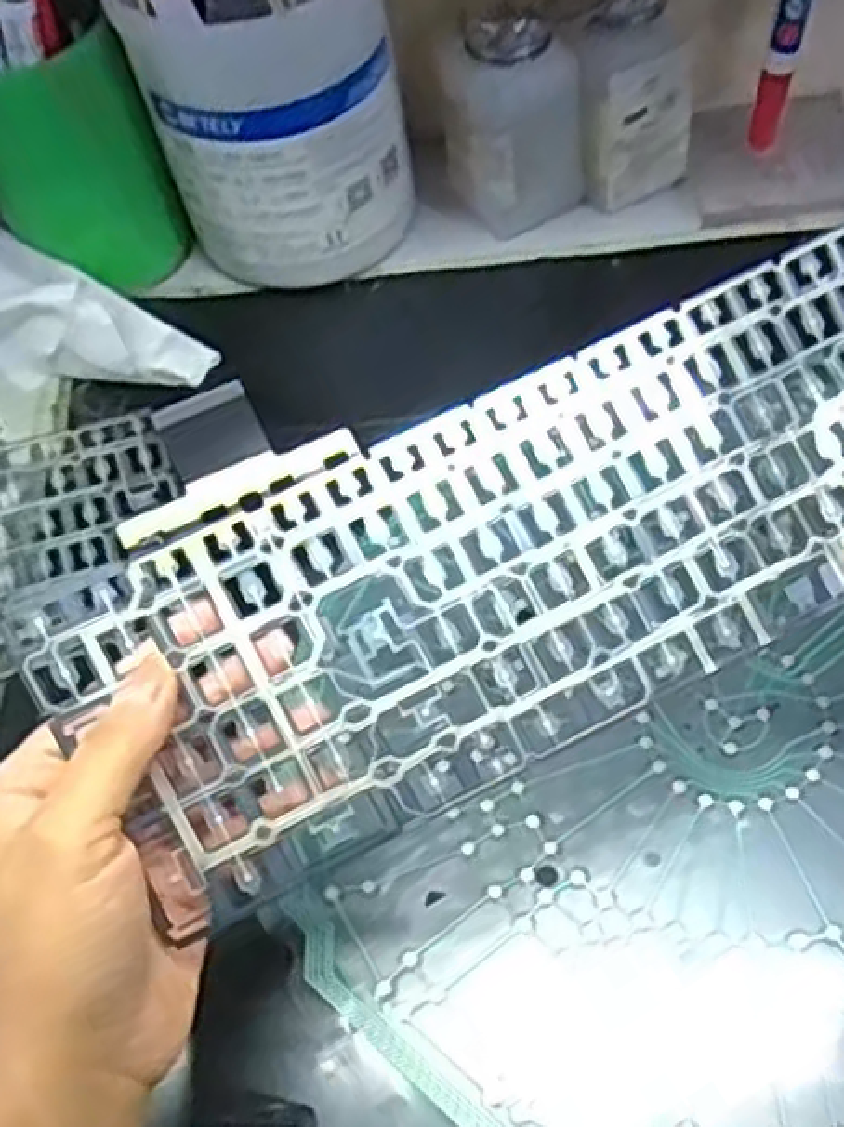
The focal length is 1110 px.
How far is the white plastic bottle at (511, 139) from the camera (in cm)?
53.1
